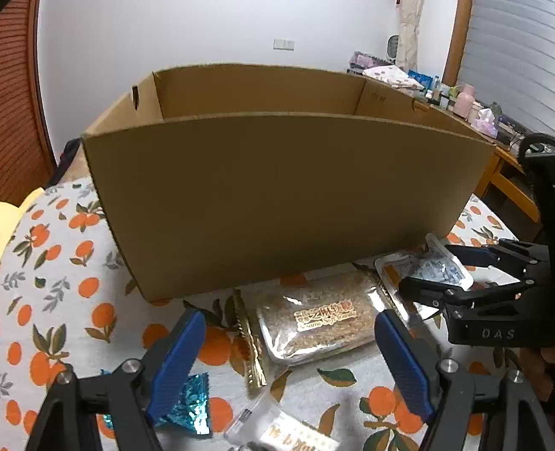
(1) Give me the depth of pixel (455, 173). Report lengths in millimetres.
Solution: The camera is 177 millimetres from pixel (455, 173).
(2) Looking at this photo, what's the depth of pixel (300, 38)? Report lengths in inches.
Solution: It's 66.6 inches away.
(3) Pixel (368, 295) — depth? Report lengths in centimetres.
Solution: Around 16.0 centimetres.
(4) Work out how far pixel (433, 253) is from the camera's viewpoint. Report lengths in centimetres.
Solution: Looks like 20.9 centimetres.
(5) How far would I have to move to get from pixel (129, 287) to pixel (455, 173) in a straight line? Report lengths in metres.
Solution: Estimated: 0.278 metres.
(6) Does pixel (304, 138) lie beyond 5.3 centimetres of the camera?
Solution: Yes.
